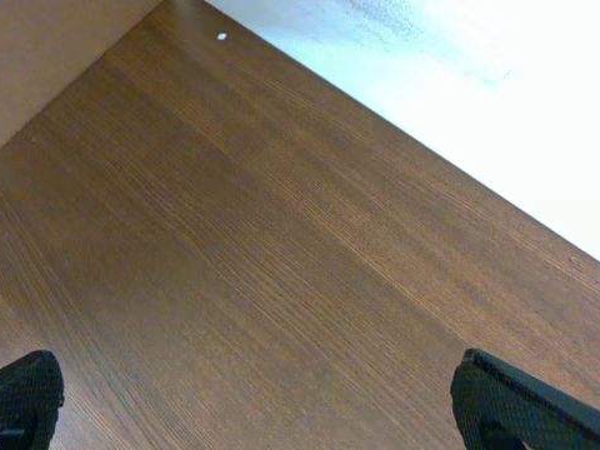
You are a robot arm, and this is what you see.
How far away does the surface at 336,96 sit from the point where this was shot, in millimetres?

roughly 488mm

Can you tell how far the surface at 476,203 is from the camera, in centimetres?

roughly 44.7cm

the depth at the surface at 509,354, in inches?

roughly 15.7in

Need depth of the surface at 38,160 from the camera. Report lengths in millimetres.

roughly 460mm

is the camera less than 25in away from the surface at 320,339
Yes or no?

yes

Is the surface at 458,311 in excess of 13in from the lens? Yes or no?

yes

